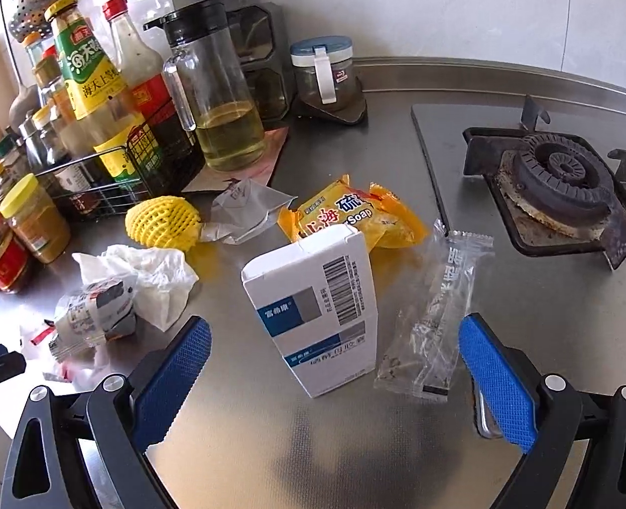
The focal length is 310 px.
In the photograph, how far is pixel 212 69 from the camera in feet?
0.826

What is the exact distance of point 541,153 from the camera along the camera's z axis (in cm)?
24.5

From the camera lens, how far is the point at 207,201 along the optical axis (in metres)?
0.318

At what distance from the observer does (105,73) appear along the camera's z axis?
0.699ft

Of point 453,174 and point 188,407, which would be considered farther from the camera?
point 453,174

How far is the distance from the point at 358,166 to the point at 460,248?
0.150 metres

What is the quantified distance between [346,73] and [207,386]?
1.267 feet

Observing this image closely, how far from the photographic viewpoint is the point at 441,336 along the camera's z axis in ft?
0.609

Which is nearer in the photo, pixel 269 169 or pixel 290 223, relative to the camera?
pixel 290 223

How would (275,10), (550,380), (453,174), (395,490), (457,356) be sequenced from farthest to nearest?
(275,10)
(453,174)
(457,356)
(395,490)
(550,380)

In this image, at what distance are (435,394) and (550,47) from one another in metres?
0.572

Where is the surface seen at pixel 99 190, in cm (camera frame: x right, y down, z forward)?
(-26.0, -7.1, 30.3)

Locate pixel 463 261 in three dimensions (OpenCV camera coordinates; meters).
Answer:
(0.110, 0.006, 0.208)

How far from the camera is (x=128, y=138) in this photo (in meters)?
0.252

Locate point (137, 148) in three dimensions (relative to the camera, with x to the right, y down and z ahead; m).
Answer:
(-0.186, -0.106, 0.272)

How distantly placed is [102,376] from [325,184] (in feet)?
0.916

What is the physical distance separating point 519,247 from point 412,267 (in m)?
0.089

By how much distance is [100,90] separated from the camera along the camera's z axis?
0.215 metres

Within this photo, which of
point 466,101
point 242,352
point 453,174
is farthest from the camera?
point 466,101

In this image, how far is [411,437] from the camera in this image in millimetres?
150

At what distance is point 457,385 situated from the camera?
6.44 inches

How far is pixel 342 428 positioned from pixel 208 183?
11.13 inches

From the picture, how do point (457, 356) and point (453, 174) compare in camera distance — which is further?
point (453, 174)
